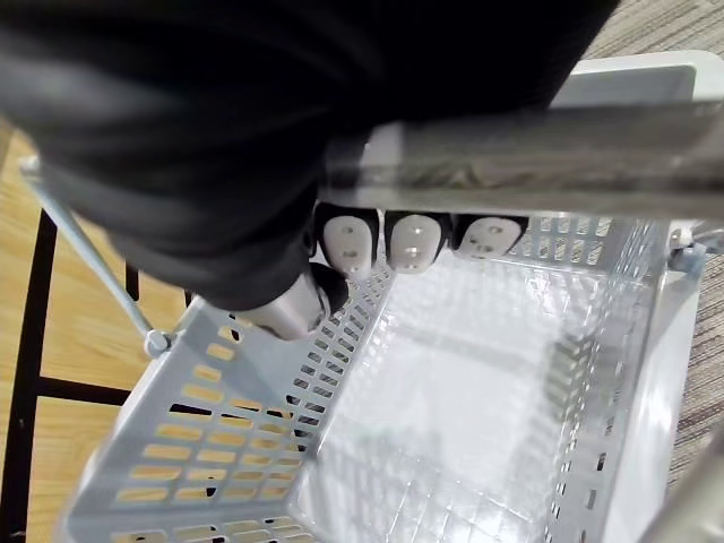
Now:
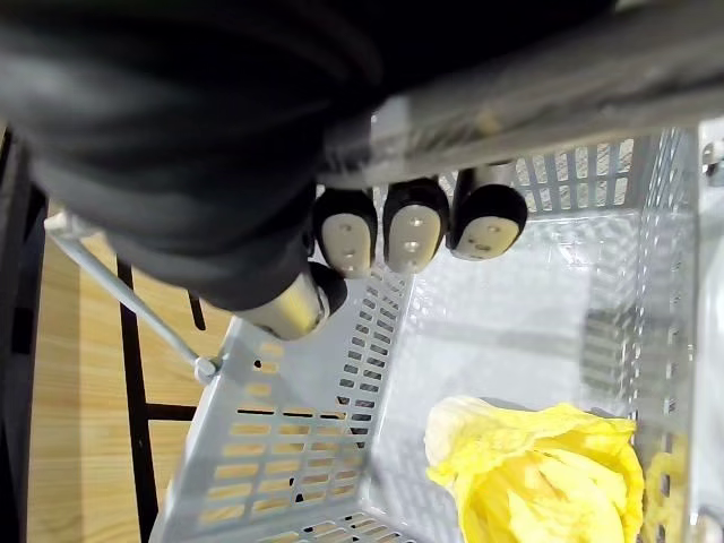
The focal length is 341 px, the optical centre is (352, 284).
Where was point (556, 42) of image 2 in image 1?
on the gripper
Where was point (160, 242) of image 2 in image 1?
on the gripper
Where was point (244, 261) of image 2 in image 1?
on the gripper
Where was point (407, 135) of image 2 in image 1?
moved
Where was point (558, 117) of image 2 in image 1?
on the gripper
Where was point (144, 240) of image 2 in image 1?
on the gripper
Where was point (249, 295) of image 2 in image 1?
on the gripper
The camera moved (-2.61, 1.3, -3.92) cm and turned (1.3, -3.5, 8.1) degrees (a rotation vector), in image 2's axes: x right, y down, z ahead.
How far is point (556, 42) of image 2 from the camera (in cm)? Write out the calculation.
Same point in image 1: it moves with the camera, so can't triangulate
Depth ~ 4.5 cm
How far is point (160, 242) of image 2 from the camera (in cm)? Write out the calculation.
Same point in image 1: it moves with the camera, so can't triangulate
Depth ~ 6.0 cm
